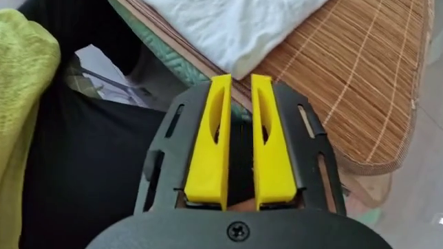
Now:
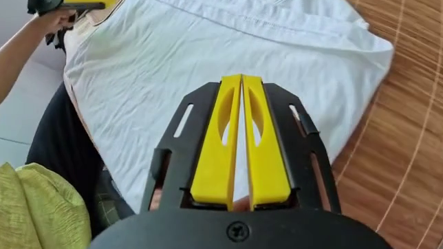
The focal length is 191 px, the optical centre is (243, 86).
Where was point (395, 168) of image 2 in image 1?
[363, 18]
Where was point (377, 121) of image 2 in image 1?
out of view
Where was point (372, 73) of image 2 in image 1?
out of view
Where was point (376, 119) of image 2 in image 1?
out of view
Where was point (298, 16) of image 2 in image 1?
out of view
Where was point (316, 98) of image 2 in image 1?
out of view
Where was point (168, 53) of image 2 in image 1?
out of view
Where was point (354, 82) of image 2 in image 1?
out of view
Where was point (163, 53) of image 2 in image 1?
out of view
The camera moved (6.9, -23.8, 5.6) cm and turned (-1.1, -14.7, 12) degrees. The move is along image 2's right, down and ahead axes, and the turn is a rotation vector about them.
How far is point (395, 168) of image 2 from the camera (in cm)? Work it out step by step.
In image 1: (363, 18)
Lens distortion: too large to triangulate
Depth ≈ 14.7 cm
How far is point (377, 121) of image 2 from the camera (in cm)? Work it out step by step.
In image 1: out of view, so can't triangulate
Depth ≈ 17.1 cm
